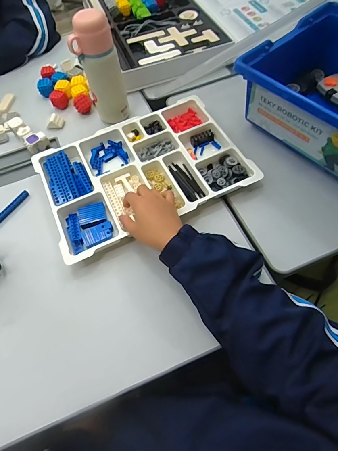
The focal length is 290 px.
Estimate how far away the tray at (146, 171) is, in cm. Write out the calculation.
Edges: (60, 251), (256, 164)
True size: about 41.7 cm
Size in the image = sqrt((256 - 60)^2 + (251 - 164)^2) = 214 px
Distance = focal length * true size / size in the image = 290 * 41.7 / 214 = 56.5 cm
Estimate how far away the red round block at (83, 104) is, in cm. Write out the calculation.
Edges: (82, 93), (82, 115)
True size: about 5.0 cm
Size in the image = 115 - 93 = 22 px
Distance = focal length * true size / size in the image = 290 * 5.0 / 22 = 65.9 cm
